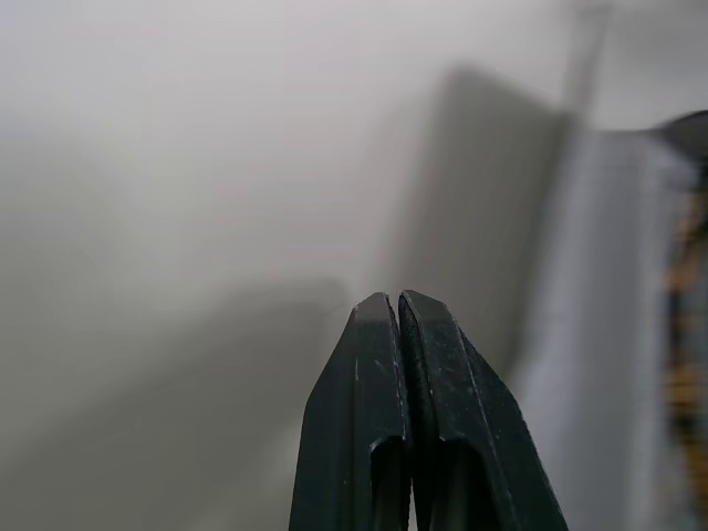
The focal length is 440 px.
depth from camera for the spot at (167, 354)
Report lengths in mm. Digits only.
100
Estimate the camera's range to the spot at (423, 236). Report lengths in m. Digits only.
0.133
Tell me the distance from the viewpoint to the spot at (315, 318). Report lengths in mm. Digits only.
113
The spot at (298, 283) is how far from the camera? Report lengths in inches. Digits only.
4.5
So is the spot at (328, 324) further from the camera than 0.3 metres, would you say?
No.
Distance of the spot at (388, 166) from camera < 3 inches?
No.
